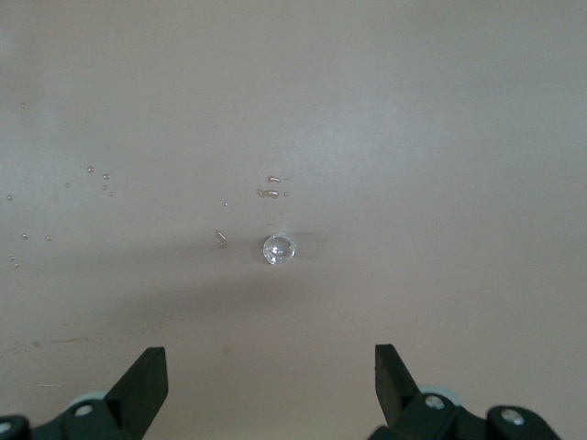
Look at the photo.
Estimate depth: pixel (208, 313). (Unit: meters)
0.647
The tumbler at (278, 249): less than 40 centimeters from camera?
no
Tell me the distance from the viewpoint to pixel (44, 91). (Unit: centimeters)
60.2
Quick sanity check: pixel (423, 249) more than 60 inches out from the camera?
no
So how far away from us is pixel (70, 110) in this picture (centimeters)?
60.6
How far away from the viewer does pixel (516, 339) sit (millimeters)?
662
